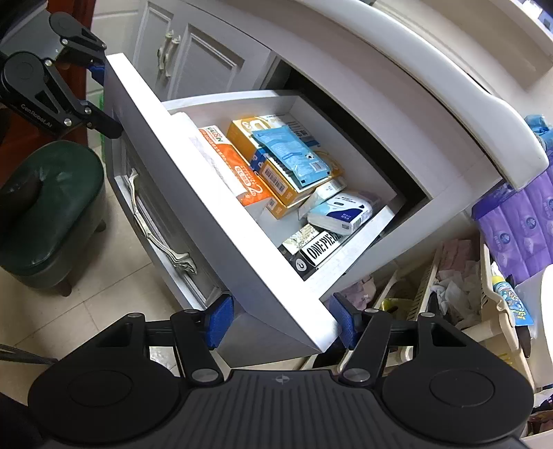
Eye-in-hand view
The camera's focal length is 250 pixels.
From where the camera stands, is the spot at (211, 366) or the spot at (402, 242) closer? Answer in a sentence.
The spot at (211, 366) is closer.

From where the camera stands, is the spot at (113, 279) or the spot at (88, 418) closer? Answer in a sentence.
The spot at (88, 418) is closer.

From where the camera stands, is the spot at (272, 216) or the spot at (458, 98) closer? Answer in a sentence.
The spot at (458, 98) is closer.

